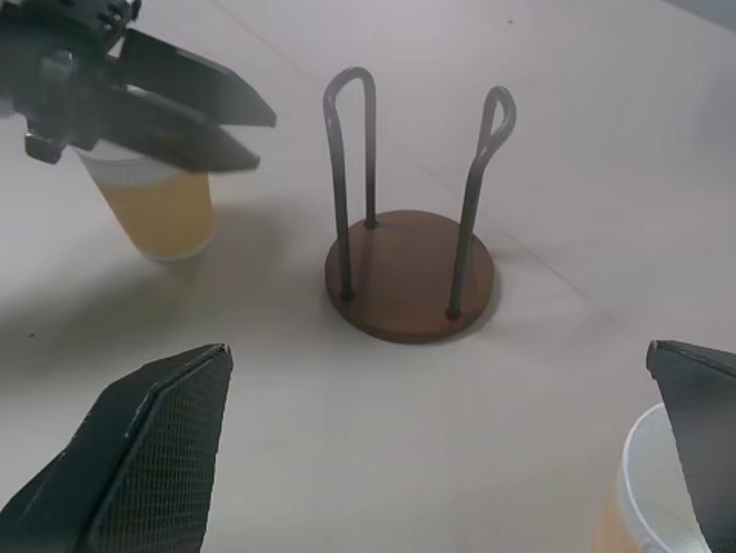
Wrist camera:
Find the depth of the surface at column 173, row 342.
about 35.0 centimeters
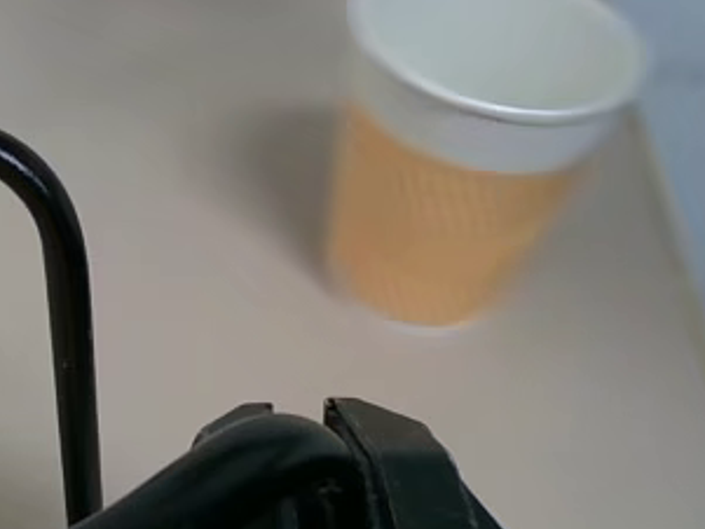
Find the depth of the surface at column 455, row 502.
about 7.4 centimeters
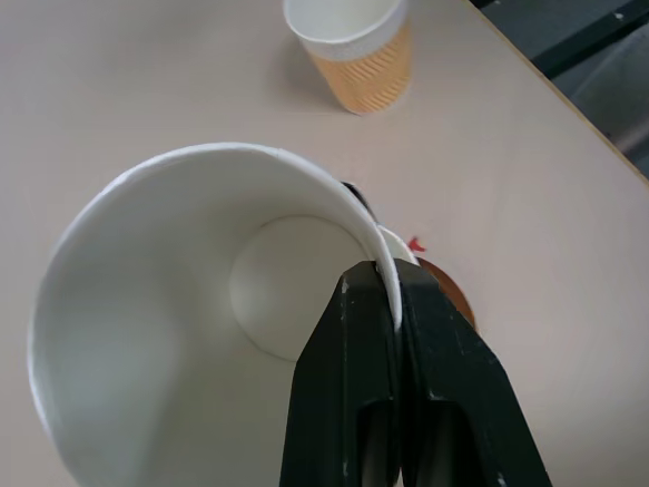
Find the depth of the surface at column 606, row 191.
about 26.0 centimeters
